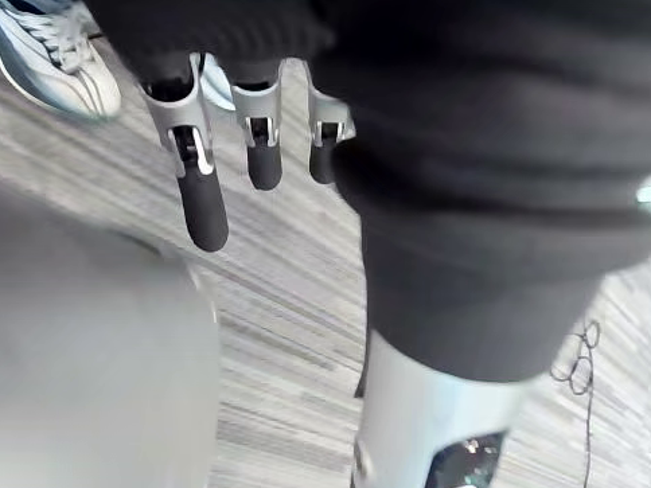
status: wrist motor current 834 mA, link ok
Operator: How far does the camera sit from the spot seen at (50, 53)? Measure in m.
Robot: 0.457m
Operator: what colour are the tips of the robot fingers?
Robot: Black
Operator: Camera-to-surface at (405, 152) range? Measure in m.
Robot: 0.068m
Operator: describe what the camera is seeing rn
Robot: A robot hand with grey and black fingers hangs over a grey streaked floor, with a white shoe at the top left, a blurry grey surface at the lower left and a thin dark cable on the right.
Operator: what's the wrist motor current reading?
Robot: 834 mA
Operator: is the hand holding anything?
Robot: Nothing that I can see
